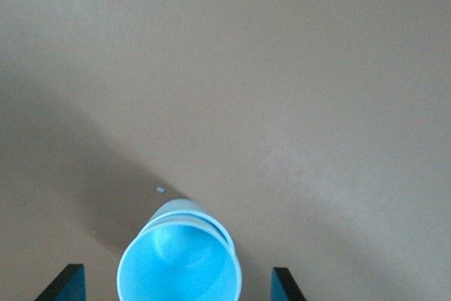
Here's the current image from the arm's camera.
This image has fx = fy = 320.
- forward reach from the jaw tips to the small light-blue plastic cup at 178,278: 4.0 in
